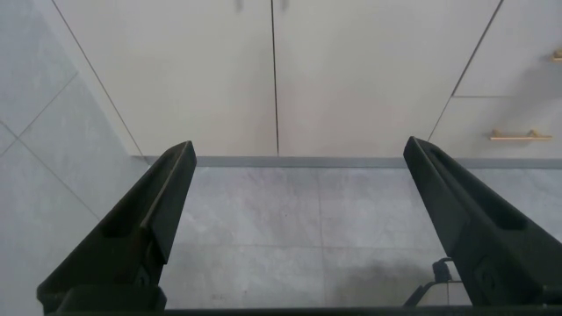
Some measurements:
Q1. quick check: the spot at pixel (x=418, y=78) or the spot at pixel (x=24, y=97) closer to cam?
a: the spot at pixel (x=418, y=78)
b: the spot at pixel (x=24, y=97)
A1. b

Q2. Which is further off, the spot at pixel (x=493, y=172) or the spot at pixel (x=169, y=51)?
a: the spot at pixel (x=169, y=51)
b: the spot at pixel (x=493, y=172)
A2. b

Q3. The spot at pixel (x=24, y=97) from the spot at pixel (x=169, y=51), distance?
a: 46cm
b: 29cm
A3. b

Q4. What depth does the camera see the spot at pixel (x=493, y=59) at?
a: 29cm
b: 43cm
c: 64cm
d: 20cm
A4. c

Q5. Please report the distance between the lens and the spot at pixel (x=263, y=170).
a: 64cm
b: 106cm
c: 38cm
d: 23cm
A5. b

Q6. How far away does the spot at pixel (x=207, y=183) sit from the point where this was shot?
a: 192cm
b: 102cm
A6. b

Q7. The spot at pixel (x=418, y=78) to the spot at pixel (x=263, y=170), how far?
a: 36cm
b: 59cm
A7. b

